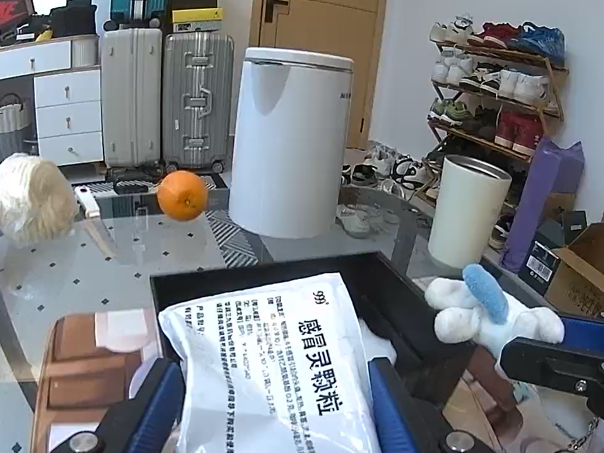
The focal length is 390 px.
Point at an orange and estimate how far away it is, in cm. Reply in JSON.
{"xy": [182, 194], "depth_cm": 45.4}
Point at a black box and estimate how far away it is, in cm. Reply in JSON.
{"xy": [389, 302], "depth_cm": 28.8}
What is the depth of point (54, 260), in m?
0.382
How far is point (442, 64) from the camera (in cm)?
157.0
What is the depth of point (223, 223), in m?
0.500
